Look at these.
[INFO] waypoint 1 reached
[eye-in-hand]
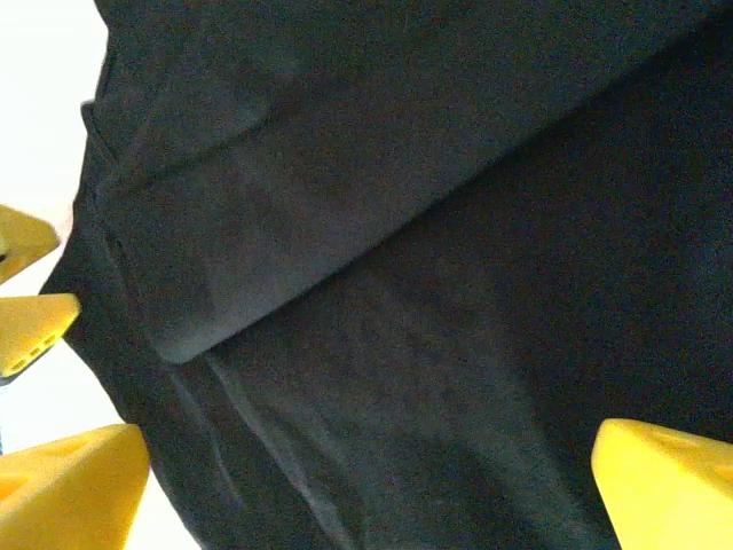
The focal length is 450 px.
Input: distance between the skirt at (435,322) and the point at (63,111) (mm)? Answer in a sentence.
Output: Taking depth into account, the skirt at (435,322) and the point at (63,111) are 345 millimeters apart.
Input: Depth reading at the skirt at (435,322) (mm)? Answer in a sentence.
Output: Seen from the camera, the skirt at (435,322) lies at a depth of 158 millimeters.
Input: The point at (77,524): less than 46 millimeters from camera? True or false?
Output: false
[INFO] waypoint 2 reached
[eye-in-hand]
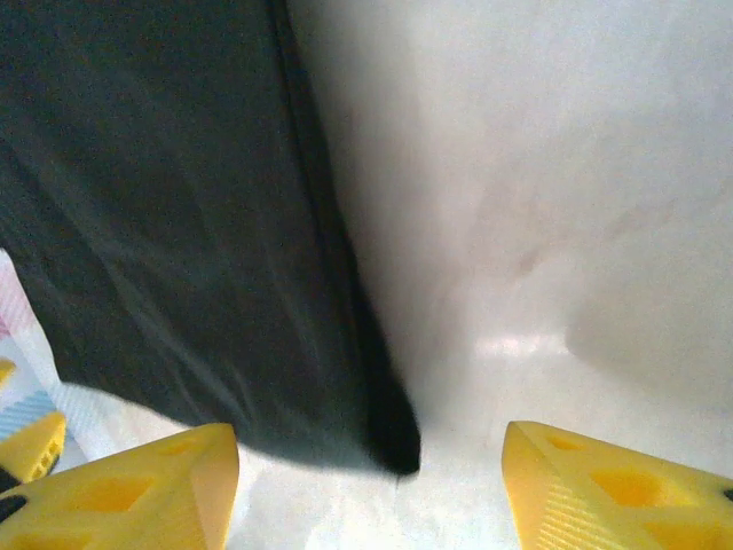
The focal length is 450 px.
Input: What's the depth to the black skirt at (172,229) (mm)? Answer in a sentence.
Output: Along the camera's viewing axis, the black skirt at (172,229) is 167 millimeters out.
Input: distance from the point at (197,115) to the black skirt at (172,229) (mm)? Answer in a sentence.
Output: The direct distance between the point at (197,115) and the black skirt at (172,229) works out to 54 millimeters.
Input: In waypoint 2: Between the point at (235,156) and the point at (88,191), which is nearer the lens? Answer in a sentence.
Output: Measured from the camera, the closer of the point at (88,191) and the point at (235,156) is the point at (235,156).
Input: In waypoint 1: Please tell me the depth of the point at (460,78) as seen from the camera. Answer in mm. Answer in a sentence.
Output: The distance from the camera to the point at (460,78) is 139 millimeters.
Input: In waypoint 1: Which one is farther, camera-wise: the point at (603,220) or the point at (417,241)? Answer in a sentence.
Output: Between the point at (603,220) and the point at (417,241), the greater distance from the camera belongs to the point at (417,241).
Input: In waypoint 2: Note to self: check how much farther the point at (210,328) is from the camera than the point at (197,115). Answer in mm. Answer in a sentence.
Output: The depth of the point at (210,328) exceeds that of the point at (197,115) by 50 millimeters.
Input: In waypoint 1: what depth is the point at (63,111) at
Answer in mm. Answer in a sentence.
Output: Along the camera's viewing axis, the point at (63,111) is 342 millimeters out.
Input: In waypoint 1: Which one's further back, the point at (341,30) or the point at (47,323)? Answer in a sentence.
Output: Of the point at (341,30) and the point at (47,323), the one farther from the camera is the point at (47,323).
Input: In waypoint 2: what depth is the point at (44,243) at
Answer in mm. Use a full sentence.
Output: The camera's distance to the point at (44,243) comes out to 284 millimeters.
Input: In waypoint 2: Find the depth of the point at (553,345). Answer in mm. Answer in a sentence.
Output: The point at (553,345) lies at roughly 102 millimeters from the camera.
